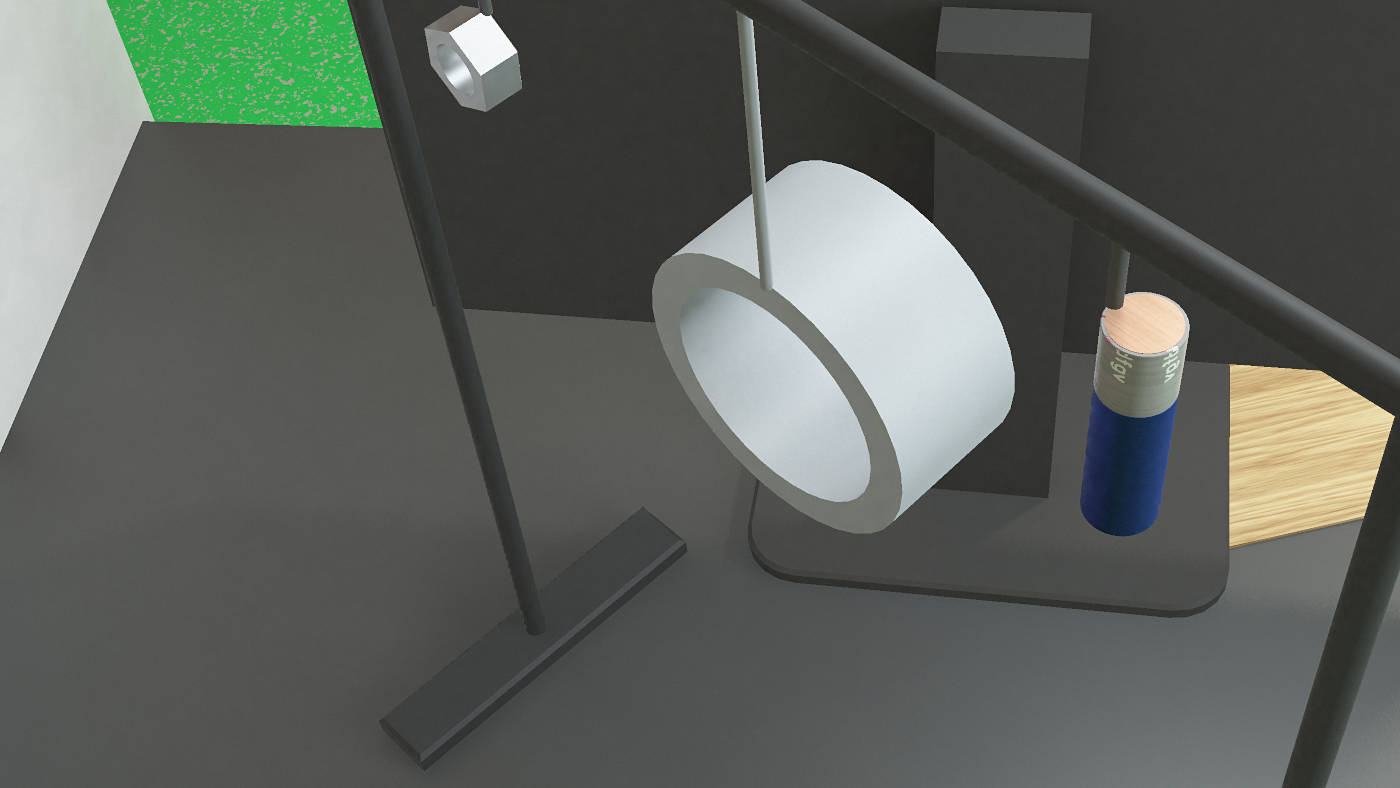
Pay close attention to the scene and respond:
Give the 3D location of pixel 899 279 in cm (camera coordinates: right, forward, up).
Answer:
(5.4, 53.8, 3.1)

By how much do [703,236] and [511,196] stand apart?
31.5 cm

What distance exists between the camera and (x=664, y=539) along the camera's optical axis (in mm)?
929

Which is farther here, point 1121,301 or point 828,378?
point 828,378

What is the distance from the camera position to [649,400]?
99.8 centimetres

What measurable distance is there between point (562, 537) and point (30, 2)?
394 mm

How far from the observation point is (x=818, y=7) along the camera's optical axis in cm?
75.4

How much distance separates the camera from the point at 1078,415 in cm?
95.5

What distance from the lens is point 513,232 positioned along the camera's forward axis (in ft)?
2.896

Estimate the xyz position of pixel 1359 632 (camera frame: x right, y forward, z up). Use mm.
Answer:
(138, 417, -50)

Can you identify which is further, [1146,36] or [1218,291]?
[1146,36]

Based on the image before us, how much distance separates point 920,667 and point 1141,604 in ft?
0.336

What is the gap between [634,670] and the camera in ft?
2.951

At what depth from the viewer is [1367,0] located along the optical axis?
2.327 feet

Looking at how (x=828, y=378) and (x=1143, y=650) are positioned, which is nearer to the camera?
(x=828, y=378)

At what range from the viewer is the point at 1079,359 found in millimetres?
977

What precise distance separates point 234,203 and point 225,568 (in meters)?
0.250
